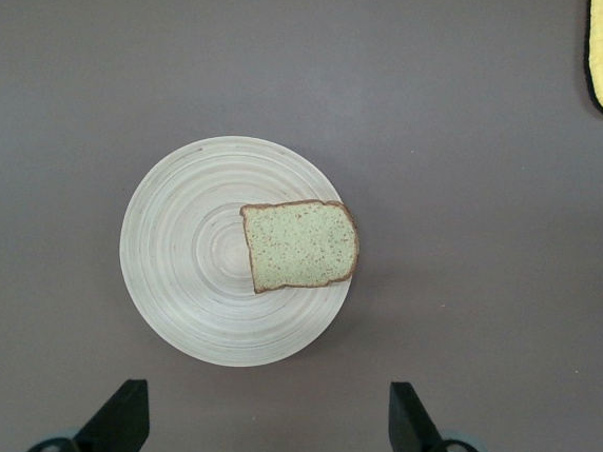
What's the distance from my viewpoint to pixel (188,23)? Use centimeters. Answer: 52.4
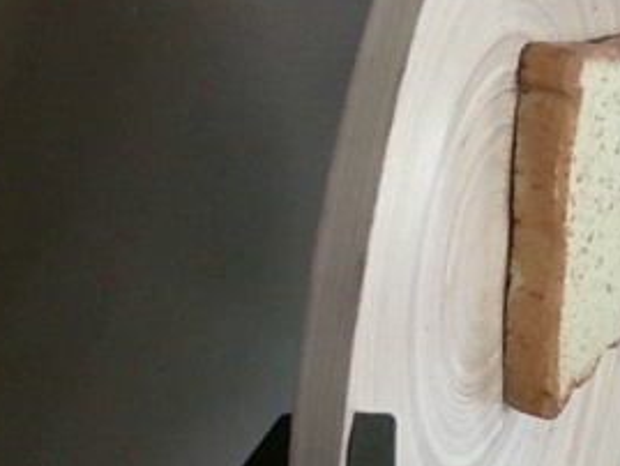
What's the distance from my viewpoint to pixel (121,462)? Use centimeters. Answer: 26.2
